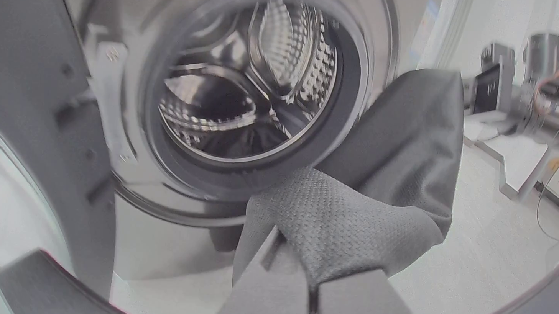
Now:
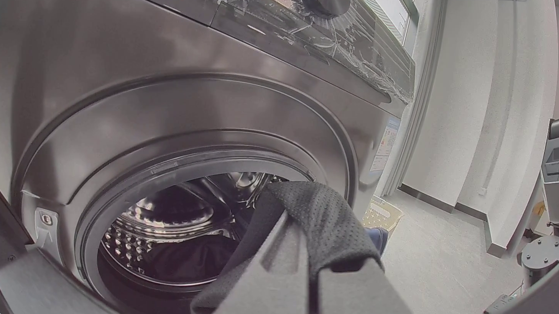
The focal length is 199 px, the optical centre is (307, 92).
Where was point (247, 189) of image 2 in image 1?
[288, 85]
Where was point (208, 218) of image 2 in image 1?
[251, 114]
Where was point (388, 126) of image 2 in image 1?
[428, 8]
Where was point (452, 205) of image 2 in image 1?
[472, 141]
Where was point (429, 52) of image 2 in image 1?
out of view
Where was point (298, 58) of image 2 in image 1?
out of view
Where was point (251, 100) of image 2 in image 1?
out of view
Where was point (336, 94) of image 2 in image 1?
out of view
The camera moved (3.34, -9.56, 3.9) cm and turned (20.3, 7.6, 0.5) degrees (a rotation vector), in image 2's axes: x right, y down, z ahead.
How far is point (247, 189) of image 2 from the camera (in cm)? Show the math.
Match in image 1: (288, 85)
Lens distortion: too large to triangulate
Estimated depth ≈ 54.3 cm
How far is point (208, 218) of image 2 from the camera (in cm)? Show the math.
Match in image 1: (251, 114)
Lens distortion: too large to triangulate
Estimated depth ≈ 46.4 cm
